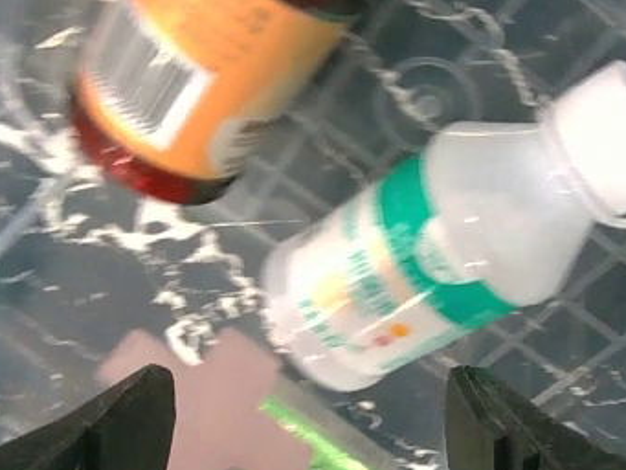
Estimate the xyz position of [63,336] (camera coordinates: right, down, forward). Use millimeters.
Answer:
(-95, 39, 276)

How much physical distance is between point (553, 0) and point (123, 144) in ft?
0.332

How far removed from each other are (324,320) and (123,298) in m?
0.108

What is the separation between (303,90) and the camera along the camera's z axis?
0.639 ft

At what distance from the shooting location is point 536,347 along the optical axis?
219 millimetres

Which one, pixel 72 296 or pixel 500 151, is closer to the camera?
pixel 500 151

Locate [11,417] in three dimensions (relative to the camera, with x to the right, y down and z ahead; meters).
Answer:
(-0.132, 0.080, 0.316)

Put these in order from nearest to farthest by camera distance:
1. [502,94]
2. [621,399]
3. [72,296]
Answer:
[502,94] < [621,399] < [72,296]

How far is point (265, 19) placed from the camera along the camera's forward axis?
14.0cm

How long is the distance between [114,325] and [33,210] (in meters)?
0.050

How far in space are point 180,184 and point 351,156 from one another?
0.177 ft

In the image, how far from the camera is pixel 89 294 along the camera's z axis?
26.0 centimetres

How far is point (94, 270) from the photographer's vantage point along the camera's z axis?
0.827 ft

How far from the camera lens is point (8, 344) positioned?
28.8cm

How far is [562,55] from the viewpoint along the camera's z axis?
17.1 centimetres

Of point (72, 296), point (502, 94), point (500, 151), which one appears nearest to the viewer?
point (500, 151)

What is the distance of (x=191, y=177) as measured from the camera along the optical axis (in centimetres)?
16.6

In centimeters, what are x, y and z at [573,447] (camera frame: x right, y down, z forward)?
(3.6, 2.9, 9.5)

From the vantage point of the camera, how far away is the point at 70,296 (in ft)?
0.861

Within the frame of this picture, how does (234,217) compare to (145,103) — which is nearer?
(145,103)

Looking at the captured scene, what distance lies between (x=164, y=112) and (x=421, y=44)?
6.6cm

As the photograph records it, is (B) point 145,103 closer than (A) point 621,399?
Yes

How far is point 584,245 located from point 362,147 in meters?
0.067
